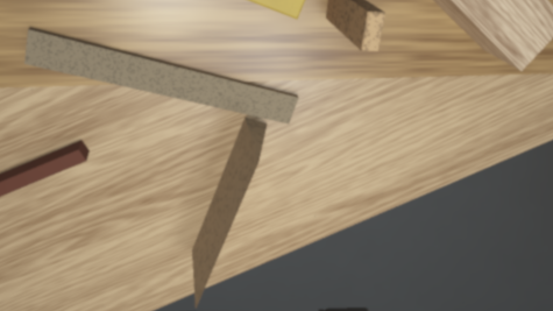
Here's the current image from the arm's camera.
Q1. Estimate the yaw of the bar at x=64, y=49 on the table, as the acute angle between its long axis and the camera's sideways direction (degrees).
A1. 19 degrees

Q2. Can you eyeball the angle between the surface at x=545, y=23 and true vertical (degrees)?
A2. 90 degrees

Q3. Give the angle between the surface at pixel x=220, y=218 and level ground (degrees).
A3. 90 degrees

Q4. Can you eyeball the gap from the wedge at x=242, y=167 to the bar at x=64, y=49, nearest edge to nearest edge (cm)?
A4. 0.6 centimetres

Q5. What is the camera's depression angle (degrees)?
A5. 58 degrees

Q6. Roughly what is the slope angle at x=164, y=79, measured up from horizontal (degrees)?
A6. 0 degrees

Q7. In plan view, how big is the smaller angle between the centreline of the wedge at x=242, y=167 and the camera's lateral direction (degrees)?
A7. 68 degrees

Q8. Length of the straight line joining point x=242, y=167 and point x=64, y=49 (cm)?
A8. 14.2 centimetres

